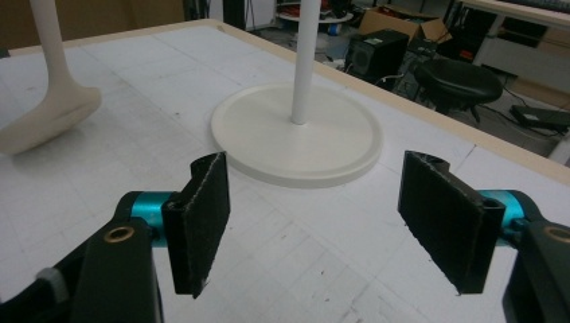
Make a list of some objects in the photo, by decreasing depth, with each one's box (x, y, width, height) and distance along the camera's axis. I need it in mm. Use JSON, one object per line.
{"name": "cardboard box", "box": [359, 5, 93, 38], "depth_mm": 2028}
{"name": "black computer tower", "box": [391, 38, 47, 63], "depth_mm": 1649}
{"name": "black computer tower", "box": [345, 30, 64, 60], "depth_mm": 1520}
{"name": "black stool", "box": [414, 59, 89, 63], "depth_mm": 1011}
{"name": "white round base stand", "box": [211, 83, 171, 105], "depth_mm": 327}
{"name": "beige plastic stand", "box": [0, 0, 101, 155], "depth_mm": 287}

